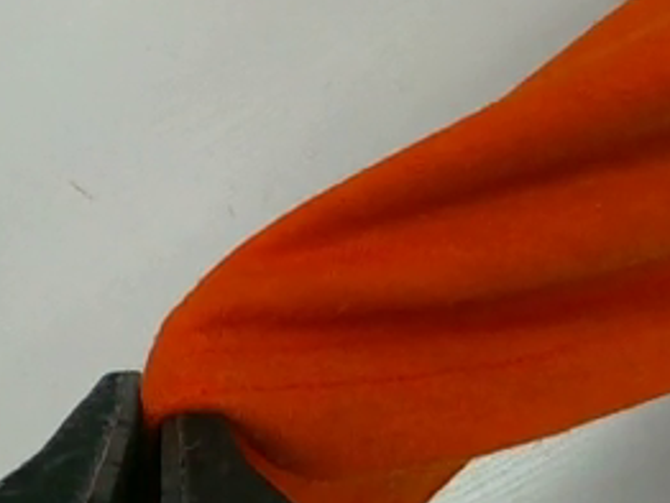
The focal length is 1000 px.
The distance between the lens and pixel column 246, row 14 is 53.9 cm.
Pixel column 29, row 42 has a depth from the camera of 57.6 cm.
Out of pixel column 246, row 72 and pixel column 39, row 468, the one further from the camera is pixel column 246, row 72.
A string stretched from pixel column 29, row 42 to pixel column 246, row 14 would measure 13.7 cm.
Pixel column 471, row 52 lies at roughly 50.0 cm from the camera.
Pixel column 190, row 277 has a depth from the camera of 51.6 cm.
Pixel column 507, row 499 is at a depth of 45.3 cm.
